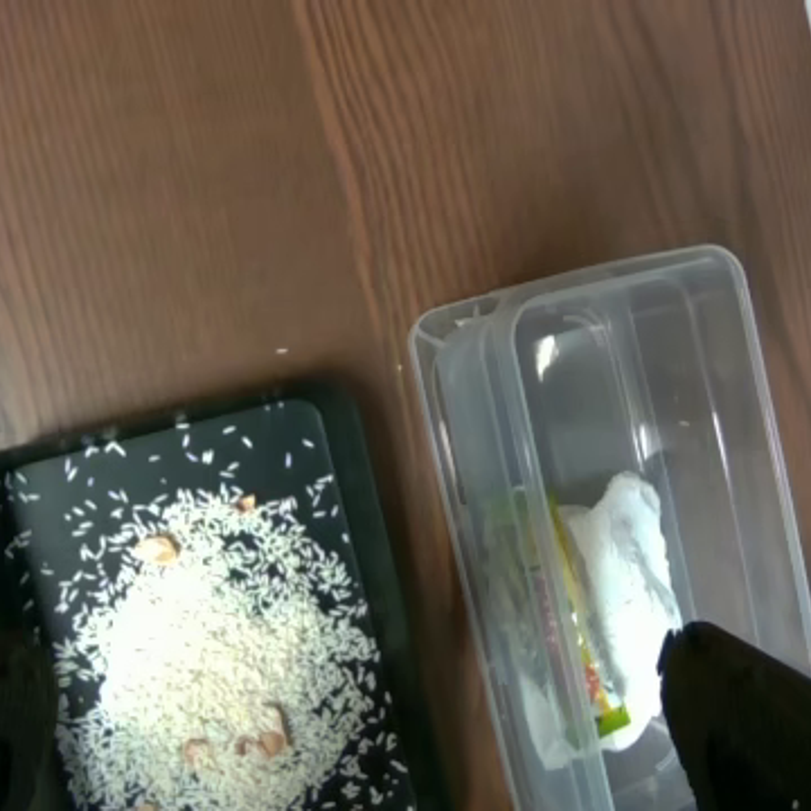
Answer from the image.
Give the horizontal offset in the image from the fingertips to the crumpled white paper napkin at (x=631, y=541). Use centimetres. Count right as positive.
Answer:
+15.9
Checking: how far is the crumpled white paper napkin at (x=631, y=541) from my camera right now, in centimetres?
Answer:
41.7
